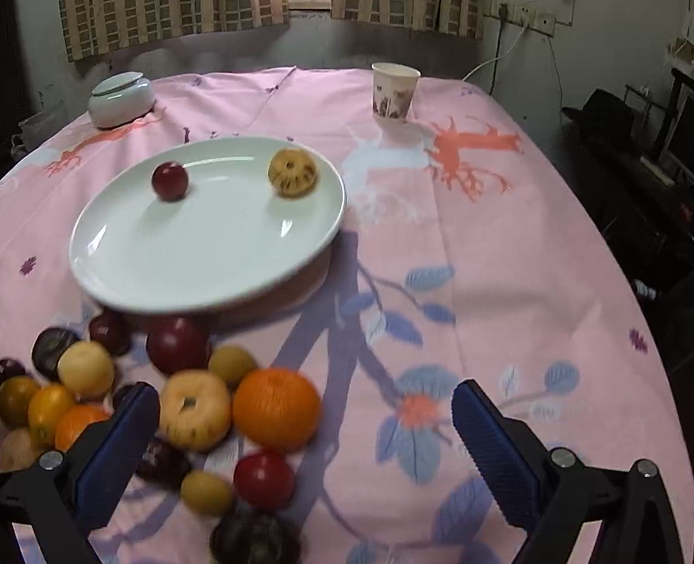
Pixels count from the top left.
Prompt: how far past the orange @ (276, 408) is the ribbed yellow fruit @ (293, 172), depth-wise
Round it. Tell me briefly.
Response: Just about 0.15m.

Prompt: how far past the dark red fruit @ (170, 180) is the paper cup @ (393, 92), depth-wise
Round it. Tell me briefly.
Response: Just about 0.14m.

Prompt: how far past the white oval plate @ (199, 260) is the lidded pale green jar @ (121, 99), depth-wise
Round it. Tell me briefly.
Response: Just about 0.21m.

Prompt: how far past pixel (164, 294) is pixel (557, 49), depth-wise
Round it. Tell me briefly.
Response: Just about 0.65m.

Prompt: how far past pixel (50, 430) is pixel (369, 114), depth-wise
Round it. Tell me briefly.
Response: Just about 0.37m.

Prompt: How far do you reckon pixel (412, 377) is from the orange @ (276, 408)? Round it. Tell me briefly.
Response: approx 0.09m

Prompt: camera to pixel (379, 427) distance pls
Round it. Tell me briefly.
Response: I'd say 0.19m.

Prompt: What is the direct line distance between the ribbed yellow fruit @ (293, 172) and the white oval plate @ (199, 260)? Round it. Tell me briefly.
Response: They're about 0.12m apart.

